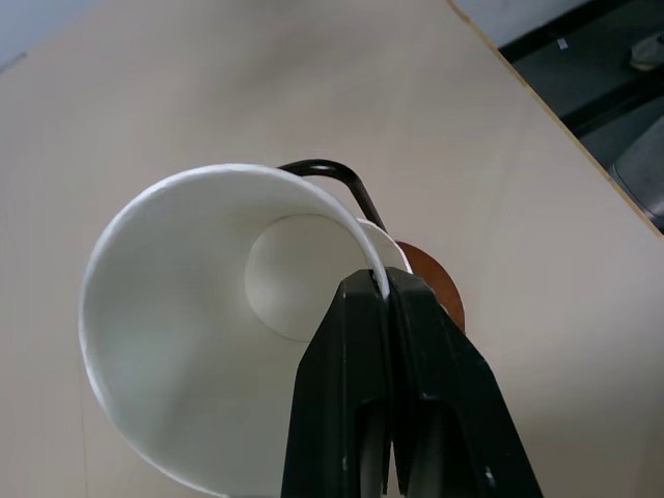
### Say the depth of the surface at column 159, row 394. Use mm. Just the number.
101

### Is the surface at column 474, row 67 less than 200 mm out from the lens? Yes or no?
no

### What's the distance from my viewpoint to the surface at column 136, row 329 in mm? Just the number.
102

### What's the spatial distance between the surface at column 409, row 387 and the surface at column 513, row 441 in mm? Just the number.
16

### What's the depth to the surface at column 409, row 387 in mm? Just the number.
62

